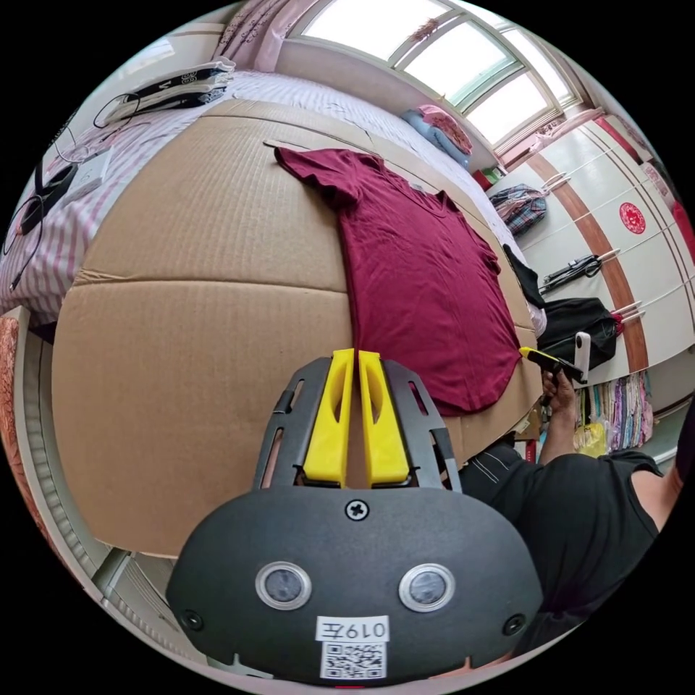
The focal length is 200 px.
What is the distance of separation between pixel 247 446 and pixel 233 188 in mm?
344

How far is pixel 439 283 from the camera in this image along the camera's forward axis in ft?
1.204

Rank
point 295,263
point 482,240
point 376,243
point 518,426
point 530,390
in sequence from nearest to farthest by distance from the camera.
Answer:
point 295,263, point 376,243, point 518,426, point 530,390, point 482,240

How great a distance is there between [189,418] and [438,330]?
14.24 inches

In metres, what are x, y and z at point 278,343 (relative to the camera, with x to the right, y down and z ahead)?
(-0.073, -0.010, 0.203)

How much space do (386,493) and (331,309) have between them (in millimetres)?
218

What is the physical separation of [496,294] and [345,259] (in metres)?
0.534

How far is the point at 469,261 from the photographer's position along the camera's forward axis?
0.483m

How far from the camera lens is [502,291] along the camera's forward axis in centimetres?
58.3

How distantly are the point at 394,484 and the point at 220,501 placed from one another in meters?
0.183

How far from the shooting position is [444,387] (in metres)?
0.307

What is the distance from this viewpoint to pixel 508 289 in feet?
2.087

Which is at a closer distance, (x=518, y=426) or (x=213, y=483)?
(x=213, y=483)

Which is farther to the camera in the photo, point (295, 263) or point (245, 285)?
point (295, 263)

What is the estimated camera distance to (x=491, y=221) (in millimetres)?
1064

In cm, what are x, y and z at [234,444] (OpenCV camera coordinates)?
(-10.6, 8.5, 16.1)

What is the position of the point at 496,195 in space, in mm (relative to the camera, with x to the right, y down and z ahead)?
(1868, -1989, 1700)

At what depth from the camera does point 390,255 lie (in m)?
0.318

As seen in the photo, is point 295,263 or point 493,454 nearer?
point 295,263

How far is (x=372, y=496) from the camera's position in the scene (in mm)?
50

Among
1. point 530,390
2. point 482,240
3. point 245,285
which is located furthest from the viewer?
point 482,240

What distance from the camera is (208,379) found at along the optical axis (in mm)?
162

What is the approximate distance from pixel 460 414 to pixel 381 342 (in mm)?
209
